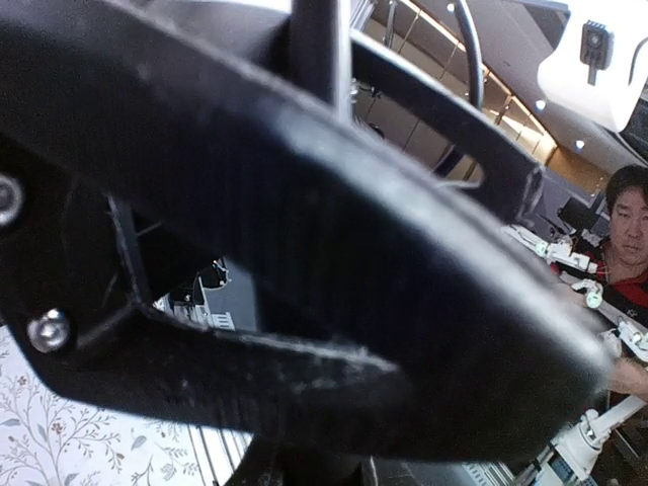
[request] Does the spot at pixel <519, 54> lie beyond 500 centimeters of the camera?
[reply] No.
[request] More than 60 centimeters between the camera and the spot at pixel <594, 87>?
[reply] No.
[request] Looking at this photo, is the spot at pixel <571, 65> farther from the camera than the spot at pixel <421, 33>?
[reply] No.
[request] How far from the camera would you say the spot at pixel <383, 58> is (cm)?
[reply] The scene depth at the spot at pixel <383, 58> is 8.4 centimeters.
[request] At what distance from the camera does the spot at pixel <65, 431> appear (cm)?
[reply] In camera coordinates, the spot at pixel <65, 431> has a depth of 30.7 centimeters.
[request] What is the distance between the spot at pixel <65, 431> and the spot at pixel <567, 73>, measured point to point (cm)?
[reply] Straight-line distance, the spot at pixel <65, 431> to the spot at pixel <567, 73>: 72.4 centimeters.
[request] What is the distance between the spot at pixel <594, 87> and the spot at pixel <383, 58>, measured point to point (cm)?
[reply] The distance of the spot at pixel <594, 87> from the spot at pixel <383, 58> is about 33.6 centimeters.
